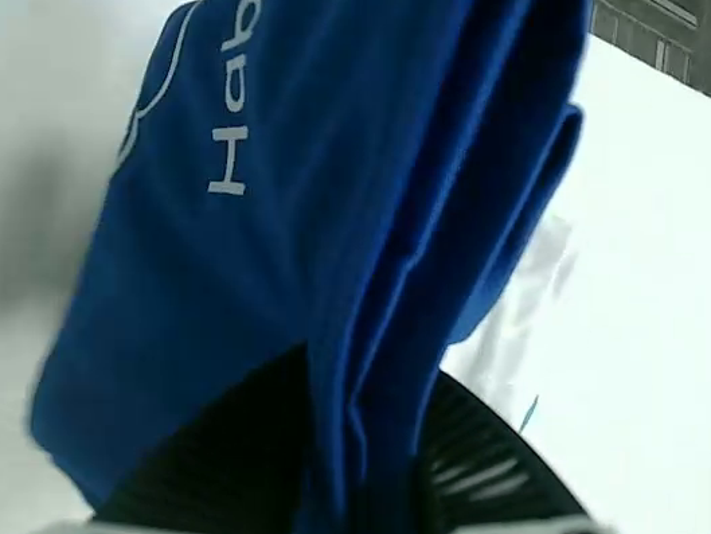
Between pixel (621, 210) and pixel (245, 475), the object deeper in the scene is pixel (621, 210).
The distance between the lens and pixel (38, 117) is 27 cm.
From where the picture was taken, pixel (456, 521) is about 8 cm away.
